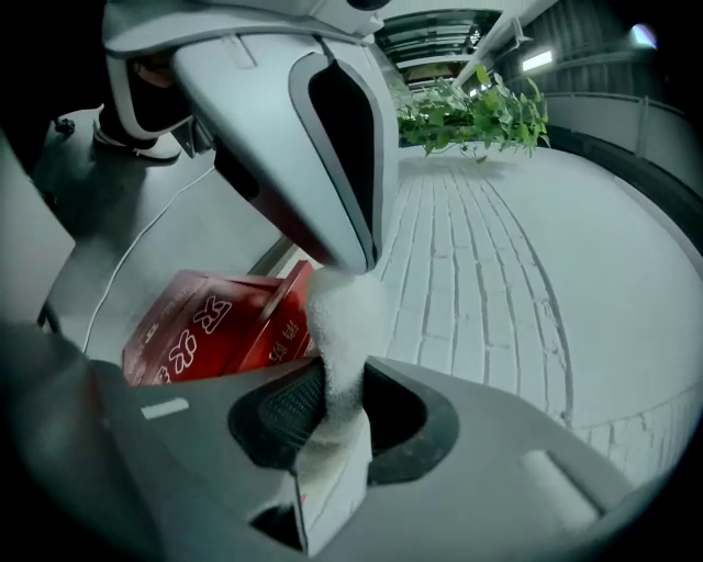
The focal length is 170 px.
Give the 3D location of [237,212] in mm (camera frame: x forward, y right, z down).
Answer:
(573, -450, -248)

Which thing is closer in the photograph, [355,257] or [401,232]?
[355,257]

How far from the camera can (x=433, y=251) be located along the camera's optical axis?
1.513 ft

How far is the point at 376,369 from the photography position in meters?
0.084

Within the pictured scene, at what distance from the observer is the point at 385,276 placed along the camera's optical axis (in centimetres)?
45.6

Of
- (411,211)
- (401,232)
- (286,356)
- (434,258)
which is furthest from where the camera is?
(411,211)

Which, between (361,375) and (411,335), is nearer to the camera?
(361,375)

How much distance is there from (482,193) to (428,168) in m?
0.604

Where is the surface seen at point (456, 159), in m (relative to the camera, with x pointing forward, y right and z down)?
(1.080, 0.888, -0.952)

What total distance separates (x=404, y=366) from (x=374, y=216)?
0.270 ft

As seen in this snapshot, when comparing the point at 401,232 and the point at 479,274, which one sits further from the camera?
the point at 401,232

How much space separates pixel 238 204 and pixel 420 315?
74.7cm

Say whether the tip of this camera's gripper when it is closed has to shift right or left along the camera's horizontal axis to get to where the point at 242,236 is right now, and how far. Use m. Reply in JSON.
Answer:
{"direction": "left", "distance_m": 0.427}

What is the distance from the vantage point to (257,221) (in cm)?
65.3

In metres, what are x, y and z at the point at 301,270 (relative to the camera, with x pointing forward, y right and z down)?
(0.157, -0.047, -0.003)

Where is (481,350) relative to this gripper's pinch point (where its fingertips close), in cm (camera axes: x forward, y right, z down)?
(13.8, 25.2, 9.0)

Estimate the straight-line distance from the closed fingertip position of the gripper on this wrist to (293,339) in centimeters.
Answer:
5.6

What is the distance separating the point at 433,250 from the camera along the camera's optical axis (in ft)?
1.525

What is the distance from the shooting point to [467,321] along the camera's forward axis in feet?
0.965

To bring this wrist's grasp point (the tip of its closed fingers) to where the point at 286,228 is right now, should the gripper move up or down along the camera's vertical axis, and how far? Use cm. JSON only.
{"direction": "up", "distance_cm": 7.0}

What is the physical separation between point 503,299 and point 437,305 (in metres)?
0.156

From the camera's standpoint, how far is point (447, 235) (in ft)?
1.609

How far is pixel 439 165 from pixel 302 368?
1.499 m

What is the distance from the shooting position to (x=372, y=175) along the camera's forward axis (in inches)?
2.68

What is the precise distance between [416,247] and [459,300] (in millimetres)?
222

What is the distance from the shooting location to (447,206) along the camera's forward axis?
1.996 feet

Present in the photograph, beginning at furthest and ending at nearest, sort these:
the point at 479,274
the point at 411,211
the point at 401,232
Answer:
the point at 411,211 → the point at 401,232 → the point at 479,274
